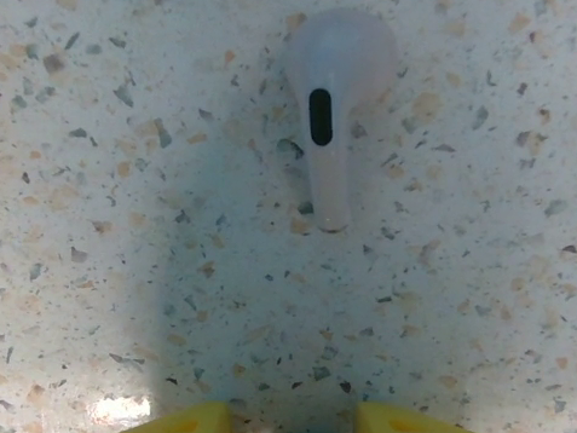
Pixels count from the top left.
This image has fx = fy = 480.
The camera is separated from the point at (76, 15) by 0.078 m.
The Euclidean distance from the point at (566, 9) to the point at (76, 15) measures 0.077 m.
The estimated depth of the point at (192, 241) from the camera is 0.084 m.
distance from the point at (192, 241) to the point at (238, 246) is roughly 0.008 m
